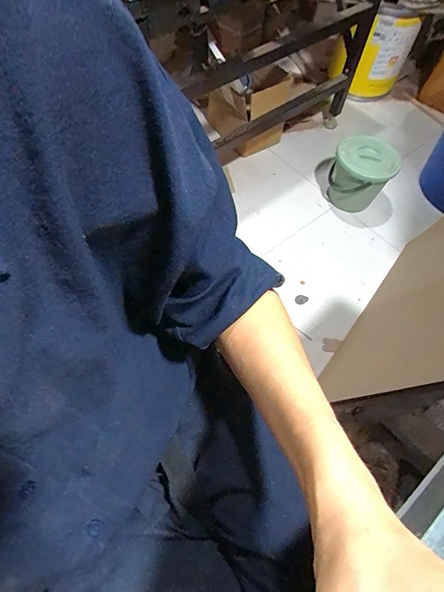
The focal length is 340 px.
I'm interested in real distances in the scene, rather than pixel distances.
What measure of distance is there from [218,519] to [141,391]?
0.143m

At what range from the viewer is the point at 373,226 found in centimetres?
135.4

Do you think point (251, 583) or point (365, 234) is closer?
point (251, 583)

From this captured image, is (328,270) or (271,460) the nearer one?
(271,460)

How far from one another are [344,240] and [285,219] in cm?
23.2

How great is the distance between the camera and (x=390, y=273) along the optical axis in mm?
1154

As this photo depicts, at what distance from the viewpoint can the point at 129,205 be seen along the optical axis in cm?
21.3

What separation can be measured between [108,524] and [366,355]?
1.022m

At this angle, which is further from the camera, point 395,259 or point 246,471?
point 395,259

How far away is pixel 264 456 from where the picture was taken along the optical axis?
0.342m

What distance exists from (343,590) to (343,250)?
1.232 meters

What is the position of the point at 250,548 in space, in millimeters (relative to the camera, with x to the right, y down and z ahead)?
(26, 228, 310)

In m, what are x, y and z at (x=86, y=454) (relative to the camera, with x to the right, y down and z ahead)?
(-0.117, 0.137, 0.298)

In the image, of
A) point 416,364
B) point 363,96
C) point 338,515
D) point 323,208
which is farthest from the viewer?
point 363,96

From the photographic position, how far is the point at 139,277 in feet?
0.942

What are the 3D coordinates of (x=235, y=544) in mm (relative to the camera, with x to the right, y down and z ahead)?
(13, 230, 318)

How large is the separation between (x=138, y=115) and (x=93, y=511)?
0.309 meters

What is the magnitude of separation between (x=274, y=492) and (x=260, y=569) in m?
0.062

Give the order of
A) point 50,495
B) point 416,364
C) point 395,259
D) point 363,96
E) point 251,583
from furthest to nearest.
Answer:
1. point 363,96
2. point 395,259
3. point 416,364
4. point 251,583
5. point 50,495

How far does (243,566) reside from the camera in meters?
0.316

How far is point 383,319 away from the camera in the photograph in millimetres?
1090

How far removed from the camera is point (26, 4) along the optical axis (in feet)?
0.444

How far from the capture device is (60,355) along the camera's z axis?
0.229 m
